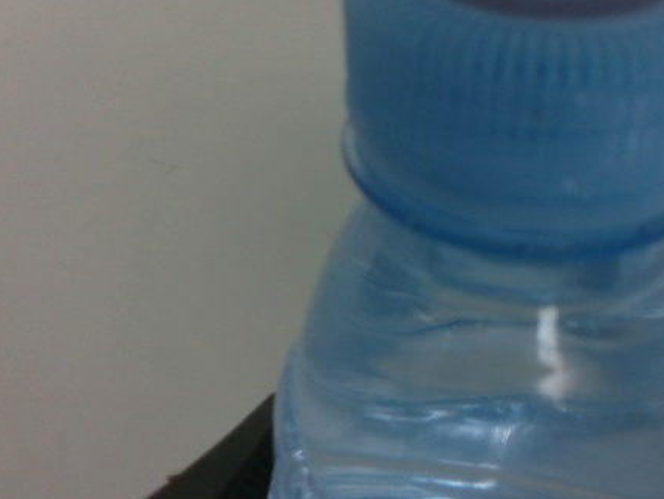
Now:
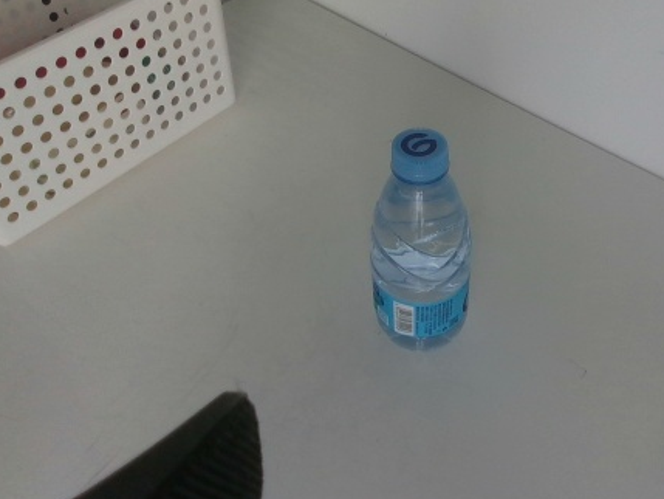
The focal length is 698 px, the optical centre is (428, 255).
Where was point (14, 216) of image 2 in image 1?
out of view
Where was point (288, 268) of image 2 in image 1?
out of view
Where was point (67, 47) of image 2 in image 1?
out of view
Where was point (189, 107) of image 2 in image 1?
out of view
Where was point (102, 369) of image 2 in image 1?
out of view
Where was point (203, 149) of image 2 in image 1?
out of view
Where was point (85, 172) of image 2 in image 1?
out of view
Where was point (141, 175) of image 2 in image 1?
out of view
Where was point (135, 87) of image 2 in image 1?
out of view
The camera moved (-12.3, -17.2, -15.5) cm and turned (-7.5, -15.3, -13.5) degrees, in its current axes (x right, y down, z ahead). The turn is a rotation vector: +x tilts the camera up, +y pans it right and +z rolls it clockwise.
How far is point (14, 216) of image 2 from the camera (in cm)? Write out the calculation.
In image 1: out of view, so can't triangulate
Depth by eye ≈ 51.5 cm
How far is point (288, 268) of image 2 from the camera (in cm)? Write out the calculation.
In image 1: out of view, so can't triangulate
Depth by eye ≈ 52.8 cm
